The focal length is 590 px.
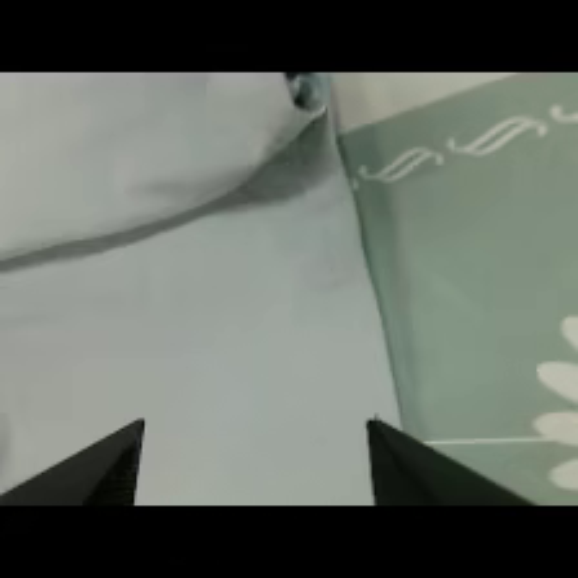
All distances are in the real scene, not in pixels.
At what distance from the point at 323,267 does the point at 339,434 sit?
8.4cm

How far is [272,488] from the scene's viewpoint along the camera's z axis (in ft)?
1.058

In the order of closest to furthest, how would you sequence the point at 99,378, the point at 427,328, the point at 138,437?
the point at 138,437, the point at 427,328, the point at 99,378

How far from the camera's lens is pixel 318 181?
26.1 centimetres

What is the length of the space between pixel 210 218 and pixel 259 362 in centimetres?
7.7

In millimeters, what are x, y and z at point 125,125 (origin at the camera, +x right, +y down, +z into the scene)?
(-65, -101, 305)

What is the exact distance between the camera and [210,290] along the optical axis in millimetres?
308

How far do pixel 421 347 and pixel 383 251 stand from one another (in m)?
0.045

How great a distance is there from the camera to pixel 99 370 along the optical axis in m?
0.373

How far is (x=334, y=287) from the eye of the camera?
0.270 meters

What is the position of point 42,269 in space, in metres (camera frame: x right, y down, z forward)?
(-0.131, -0.032, 0.372)

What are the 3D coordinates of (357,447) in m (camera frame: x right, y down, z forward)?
(0.052, 0.062, 0.287)

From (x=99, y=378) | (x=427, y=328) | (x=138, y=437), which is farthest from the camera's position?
(x=99, y=378)

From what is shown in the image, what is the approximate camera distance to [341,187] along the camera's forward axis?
25.7cm

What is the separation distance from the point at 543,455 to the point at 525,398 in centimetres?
2.5

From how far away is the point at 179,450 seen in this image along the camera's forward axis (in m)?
0.353

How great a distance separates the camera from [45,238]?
0.360 m

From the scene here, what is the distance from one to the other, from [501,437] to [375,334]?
0.068 meters

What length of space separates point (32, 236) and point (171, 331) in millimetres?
113

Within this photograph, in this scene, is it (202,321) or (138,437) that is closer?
(138,437)

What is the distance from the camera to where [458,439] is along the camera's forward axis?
26.0 cm

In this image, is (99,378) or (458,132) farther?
(99,378)

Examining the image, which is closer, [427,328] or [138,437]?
[138,437]
